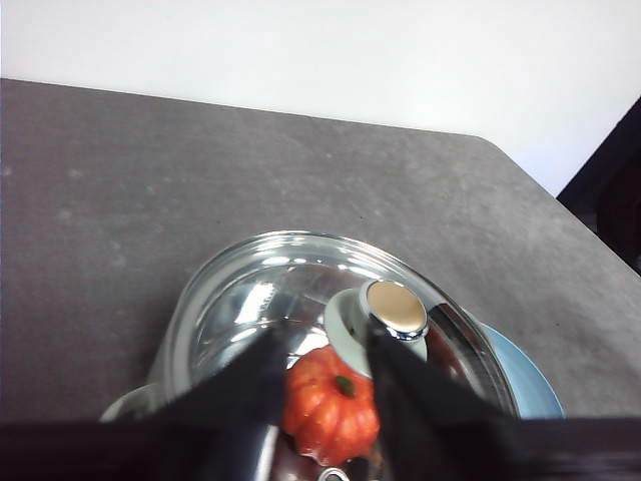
Depth of the orange-red pumpkin from the viewer in centimeters? Round it. Digits only.
30

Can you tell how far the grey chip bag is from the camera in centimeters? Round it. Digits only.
not visible

